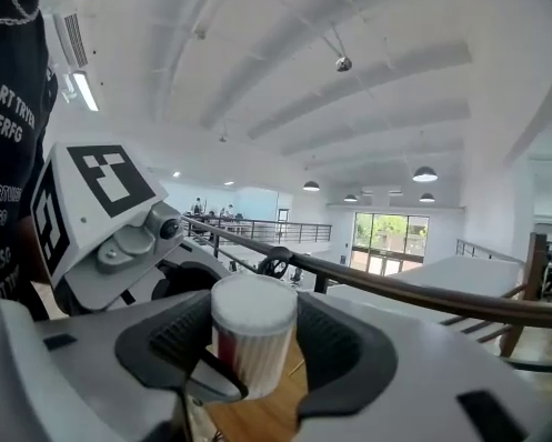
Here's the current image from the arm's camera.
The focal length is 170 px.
Which of the spot at x=197, y=118 and the spot at x=293, y=149 is at the greater distance from the camera?
Answer:
the spot at x=293, y=149
So how far away from us is the spot at x=188, y=129 in this picture?
Answer:
3.91 m
delta depth the spot at x=312, y=219 vs the spot at x=196, y=110?
Answer:
2.98 m
Taking depth into account, what's the distance between the spot at x=328, y=131 and the spot at x=197, y=118?
Answer:
3.50 m
Camera-wise, the spot at x=328, y=131 or the spot at x=219, y=70, which is closer?
Answer:
the spot at x=219, y=70
